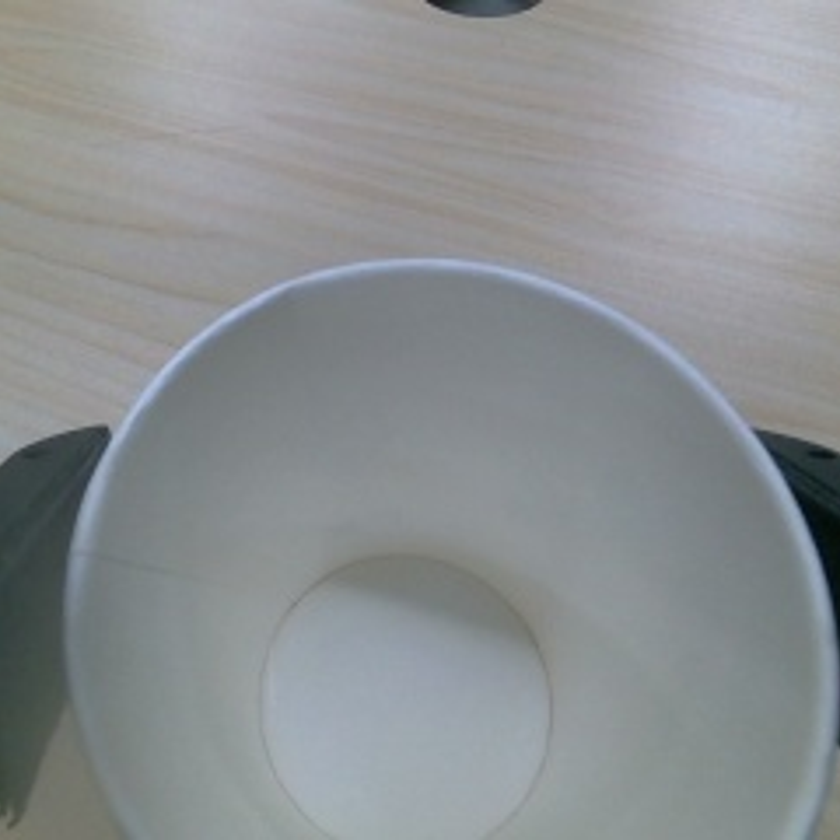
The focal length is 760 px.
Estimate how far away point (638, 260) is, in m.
0.192
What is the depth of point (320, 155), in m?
0.213
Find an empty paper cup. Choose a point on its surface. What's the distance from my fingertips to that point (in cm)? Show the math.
Where the fingertips would meet: at (405, 463), depth ~ 11.2 cm
Empty paper cup: at (446, 561), depth ~ 15.1 cm
Forward = object depth - fingertip depth = 15.1 - 11.2 = 3.9 cm
Right of the fingertips ~ 1.1 cm
Down from the fingertips ~ 2.2 cm
Distance = sqrt(forward**2 + right**2 + down**2) = sqrt(3.9**2 + 1.1**2 + 2.2**2) = 4.6 cm
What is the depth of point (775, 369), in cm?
17.6
